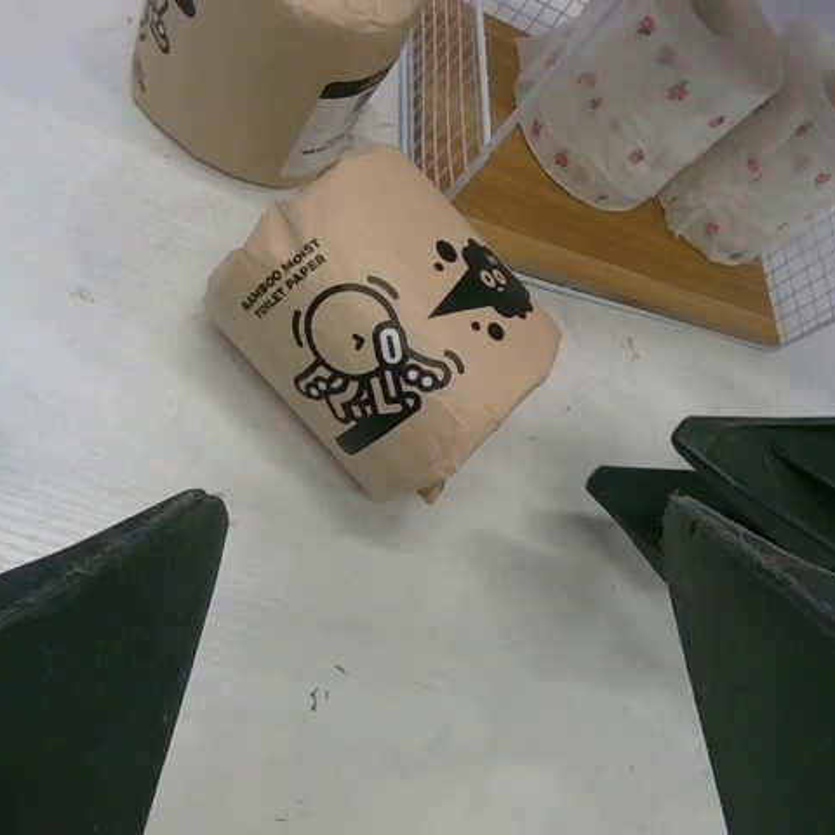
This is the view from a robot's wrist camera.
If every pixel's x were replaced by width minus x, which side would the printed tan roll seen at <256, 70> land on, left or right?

right

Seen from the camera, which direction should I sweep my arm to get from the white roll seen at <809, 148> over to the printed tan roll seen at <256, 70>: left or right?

left

